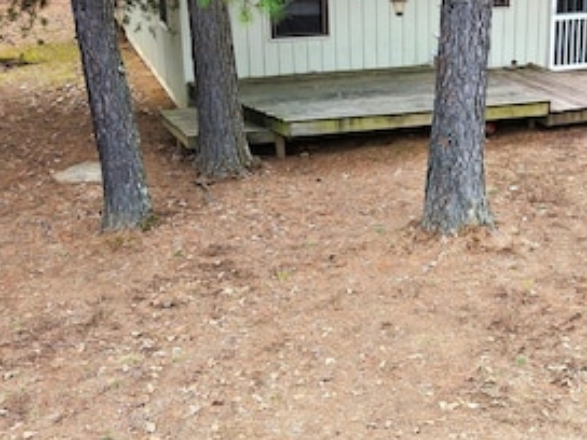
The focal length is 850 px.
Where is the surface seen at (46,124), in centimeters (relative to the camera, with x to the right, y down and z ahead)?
(-284, -116, 1057)

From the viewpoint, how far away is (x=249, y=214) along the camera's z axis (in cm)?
717

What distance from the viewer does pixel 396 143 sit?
8899 millimetres

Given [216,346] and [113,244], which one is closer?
[216,346]

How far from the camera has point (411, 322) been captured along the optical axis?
5203 mm

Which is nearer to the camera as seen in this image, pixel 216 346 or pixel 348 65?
pixel 216 346

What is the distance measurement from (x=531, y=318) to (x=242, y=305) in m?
1.85

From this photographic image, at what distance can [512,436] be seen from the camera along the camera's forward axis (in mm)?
4054

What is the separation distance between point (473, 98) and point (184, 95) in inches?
194

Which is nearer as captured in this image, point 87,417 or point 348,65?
point 87,417

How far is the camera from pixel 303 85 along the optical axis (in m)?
9.81

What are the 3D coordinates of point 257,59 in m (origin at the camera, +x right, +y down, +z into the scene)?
(-0.40, -1.89, 10.04)

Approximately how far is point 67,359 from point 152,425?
3.16 ft

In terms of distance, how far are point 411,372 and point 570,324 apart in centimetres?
106

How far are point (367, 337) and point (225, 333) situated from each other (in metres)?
0.87

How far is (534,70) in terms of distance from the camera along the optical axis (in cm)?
1079

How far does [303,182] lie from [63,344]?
9.87ft

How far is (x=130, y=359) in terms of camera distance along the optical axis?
519 centimetres

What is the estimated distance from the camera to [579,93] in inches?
374

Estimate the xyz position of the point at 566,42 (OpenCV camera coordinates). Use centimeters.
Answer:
(365, -239, 1091)

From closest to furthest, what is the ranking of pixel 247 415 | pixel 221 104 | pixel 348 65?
pixel 247 415, pixel 221 104, pixel 348 65

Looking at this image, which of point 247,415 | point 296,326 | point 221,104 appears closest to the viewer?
point 247,415

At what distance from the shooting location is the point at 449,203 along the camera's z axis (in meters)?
6.16
